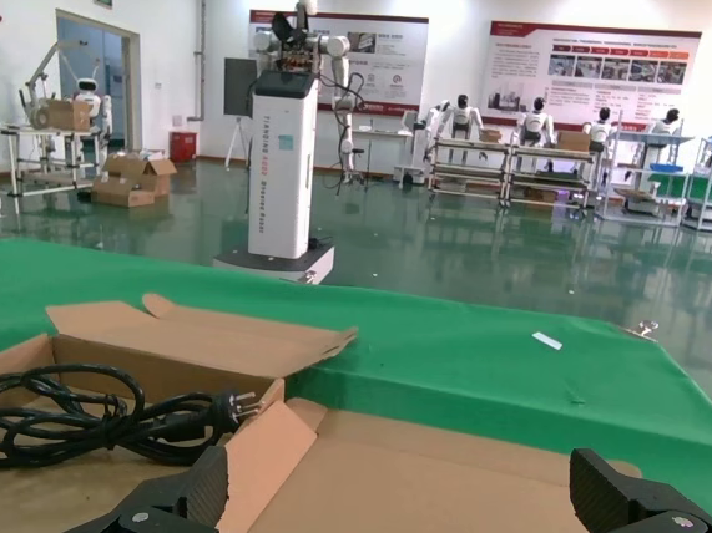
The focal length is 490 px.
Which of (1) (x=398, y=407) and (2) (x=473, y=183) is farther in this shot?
(2) (x=473, y=183)

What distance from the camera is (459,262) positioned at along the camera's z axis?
3.722 m

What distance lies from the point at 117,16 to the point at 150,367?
6.529m

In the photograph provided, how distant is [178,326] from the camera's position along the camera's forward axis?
2.016ft

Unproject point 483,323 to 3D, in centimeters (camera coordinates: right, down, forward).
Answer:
(18.5, 8.2, 70.9)

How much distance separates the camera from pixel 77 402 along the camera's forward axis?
1.379ft

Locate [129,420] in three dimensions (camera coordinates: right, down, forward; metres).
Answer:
(-0.178, 0.121, 0.384)

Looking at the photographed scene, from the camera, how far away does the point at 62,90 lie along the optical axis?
17.307 feet

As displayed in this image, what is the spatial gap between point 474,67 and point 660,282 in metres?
3.781

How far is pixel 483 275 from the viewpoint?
3.447 m

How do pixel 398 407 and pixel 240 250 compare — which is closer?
pixel 398 407

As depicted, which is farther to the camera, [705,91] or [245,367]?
[705,91]

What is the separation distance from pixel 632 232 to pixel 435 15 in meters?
3.533

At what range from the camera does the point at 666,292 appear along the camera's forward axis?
132.62 inches

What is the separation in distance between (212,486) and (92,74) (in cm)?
669.2

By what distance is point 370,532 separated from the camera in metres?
0.330

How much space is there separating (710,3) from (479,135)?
298.3cm

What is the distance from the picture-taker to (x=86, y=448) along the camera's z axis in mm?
384

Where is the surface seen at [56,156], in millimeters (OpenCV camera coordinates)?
(-3082, -1138, 5003)

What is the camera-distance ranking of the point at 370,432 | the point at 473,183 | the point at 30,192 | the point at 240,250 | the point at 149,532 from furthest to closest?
the point at 473,183 > the point at 30,192 > the point at 240,250 > the point at 370,432 > the point at 149,532

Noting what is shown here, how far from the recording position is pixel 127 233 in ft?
12.710

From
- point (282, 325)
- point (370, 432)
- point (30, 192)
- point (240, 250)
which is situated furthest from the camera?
point (30, 192)

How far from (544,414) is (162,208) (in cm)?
474.7
